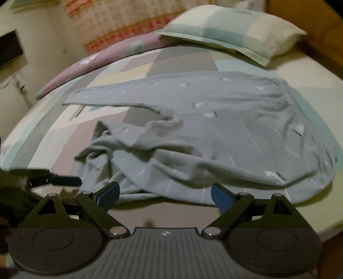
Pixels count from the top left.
- Is the trousers located at (236, 128) more remote from the camera than the spot at (218, 66)? (yes/no)
= no
- How far does the camera sit from the spot at (40, 66) (meters)? A rough figure will do. Digits only.
= 1.45
- Measure the straight-line distance from the spot at (104, 83) to the trousers located at (236, 128). In meters, please. A rough figure will do. Digits only.
= 0.58
- Of the two, the spot at (213, 204) and the spot at (92, 71), which is closest to the camera?
= spot at (213, 204)
- Work out how far the spot at (104, 83) is from the camera's viewpoint. In meters, please. A rough figure will do. Digits only.
= 0.60
- What distance is there between the spot at (218, 66) and the spot at (147, 67) (meters)? A rough figure will do. Digits only.
= 0.29
- Say the depth of the spot at (29, 152). In meters, please. A rough figure will do. Digits only.
= 0.41
